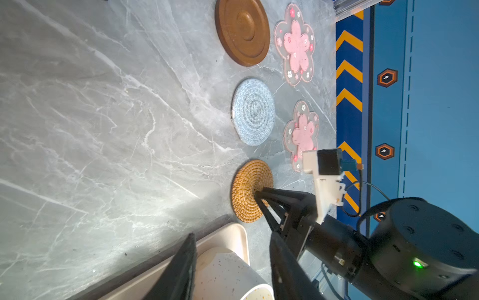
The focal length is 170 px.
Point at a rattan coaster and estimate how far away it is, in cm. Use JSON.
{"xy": [253, 177], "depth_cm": 30.5}
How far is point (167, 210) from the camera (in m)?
0.22
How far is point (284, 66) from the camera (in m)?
0.35
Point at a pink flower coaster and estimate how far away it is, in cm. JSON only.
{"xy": [301, 129], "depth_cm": 40.1}
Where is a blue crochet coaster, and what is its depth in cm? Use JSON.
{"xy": [253, 101], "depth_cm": 29.3}
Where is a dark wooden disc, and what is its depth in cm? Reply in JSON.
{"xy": [240, 16], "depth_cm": 26.2}
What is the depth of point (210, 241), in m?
0.25
